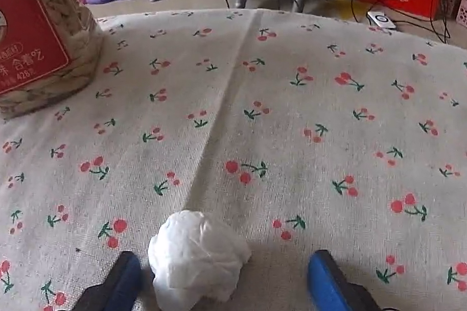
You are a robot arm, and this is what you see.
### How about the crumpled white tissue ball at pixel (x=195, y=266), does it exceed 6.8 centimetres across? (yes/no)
no

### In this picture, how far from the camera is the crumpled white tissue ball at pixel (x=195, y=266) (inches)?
approximately 3.9 inches

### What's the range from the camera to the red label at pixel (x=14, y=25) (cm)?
approximately 13.7 centimetres

